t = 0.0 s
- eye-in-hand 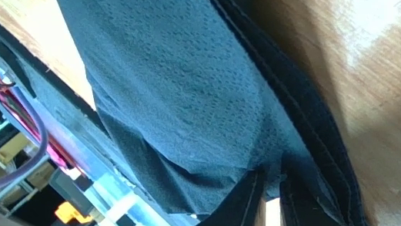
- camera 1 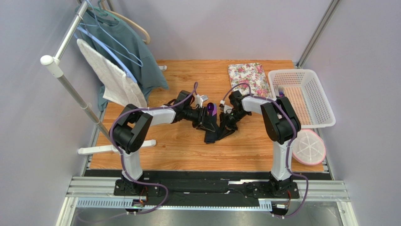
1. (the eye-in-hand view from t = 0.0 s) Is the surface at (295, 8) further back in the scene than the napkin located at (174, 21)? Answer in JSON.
{"answer": false}
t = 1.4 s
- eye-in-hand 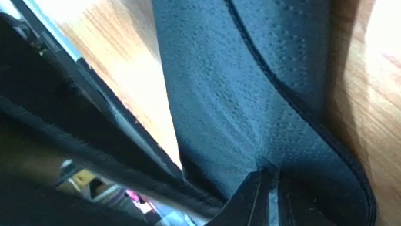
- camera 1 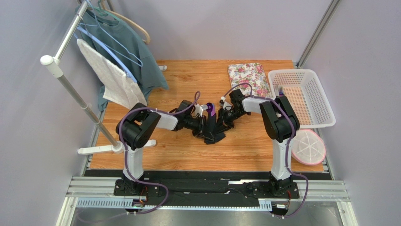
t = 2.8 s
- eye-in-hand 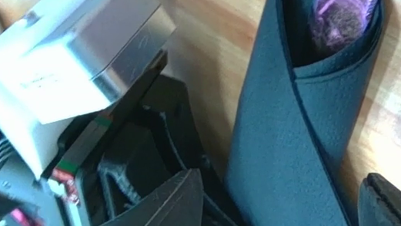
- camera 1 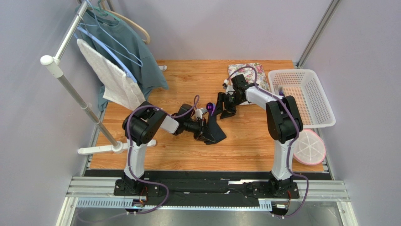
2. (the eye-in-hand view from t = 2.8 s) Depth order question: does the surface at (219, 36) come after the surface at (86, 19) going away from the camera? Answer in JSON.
{"answer": true}
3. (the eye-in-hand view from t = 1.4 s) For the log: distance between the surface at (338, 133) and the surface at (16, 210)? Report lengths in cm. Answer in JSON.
{"answer_cm": 8.8}
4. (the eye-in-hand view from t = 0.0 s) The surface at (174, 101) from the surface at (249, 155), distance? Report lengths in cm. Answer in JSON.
{"answer_cm": 2.4}
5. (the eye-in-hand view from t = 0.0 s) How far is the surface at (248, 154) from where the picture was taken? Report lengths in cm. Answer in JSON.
{"answer_cm": 13.0}
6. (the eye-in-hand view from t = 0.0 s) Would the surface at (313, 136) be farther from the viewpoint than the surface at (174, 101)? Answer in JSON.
{"answer": false}
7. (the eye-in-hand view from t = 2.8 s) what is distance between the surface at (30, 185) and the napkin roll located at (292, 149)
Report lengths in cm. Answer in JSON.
{"answer_cm": 10.6}
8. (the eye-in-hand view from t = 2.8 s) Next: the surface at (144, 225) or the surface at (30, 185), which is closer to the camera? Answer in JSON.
{"answer": "surface at (144, 225)"}
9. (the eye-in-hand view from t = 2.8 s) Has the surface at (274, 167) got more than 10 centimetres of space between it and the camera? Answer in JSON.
{"answer": true}
